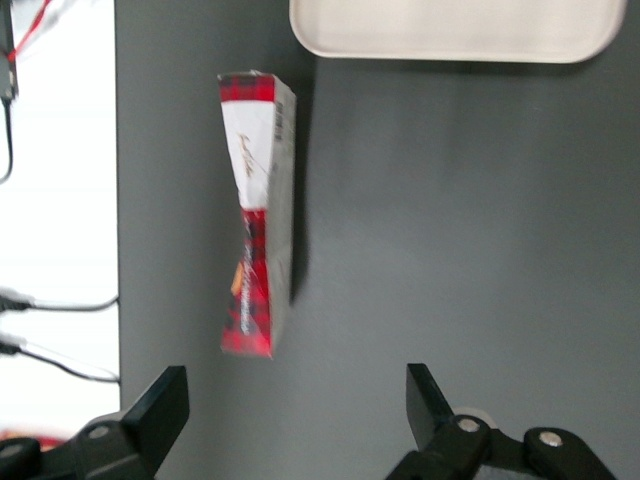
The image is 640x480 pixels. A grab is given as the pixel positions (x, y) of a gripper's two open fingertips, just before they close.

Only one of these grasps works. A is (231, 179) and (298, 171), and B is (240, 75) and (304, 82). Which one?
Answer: A

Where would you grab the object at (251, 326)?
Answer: [[232, 218], [296, 227]]

